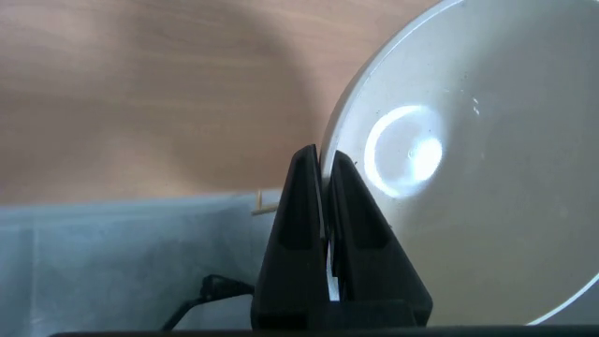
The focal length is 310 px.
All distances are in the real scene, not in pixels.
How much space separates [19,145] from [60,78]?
1.70 inches

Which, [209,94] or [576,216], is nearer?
[576,216]

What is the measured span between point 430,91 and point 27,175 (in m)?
0.206

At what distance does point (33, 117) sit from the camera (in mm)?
161

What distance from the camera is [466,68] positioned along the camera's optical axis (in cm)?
13.7

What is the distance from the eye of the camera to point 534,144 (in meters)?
0.149

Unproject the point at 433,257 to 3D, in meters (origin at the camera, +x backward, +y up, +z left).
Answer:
(-0.159, -0.046, -0.071)

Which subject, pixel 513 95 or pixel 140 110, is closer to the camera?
pixel 513 95

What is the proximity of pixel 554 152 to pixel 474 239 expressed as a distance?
0.056 meters

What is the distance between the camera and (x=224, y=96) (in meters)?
0.214

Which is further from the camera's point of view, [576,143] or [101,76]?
[101,76]

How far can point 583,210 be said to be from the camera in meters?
0.141

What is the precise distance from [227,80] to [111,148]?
3.47 inches

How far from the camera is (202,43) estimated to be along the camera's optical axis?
216 millimetres

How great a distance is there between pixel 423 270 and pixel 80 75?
220 millimetres

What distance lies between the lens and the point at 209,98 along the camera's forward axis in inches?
8.20

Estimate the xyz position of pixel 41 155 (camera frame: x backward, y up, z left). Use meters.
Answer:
(-0.158, 0.008, 0.134)

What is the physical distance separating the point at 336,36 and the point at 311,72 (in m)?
0.051

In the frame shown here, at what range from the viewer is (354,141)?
143mm

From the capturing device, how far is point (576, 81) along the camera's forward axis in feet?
0.426

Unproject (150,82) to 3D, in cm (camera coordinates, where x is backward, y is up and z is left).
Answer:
(-19.3, 5.6, 9.4)
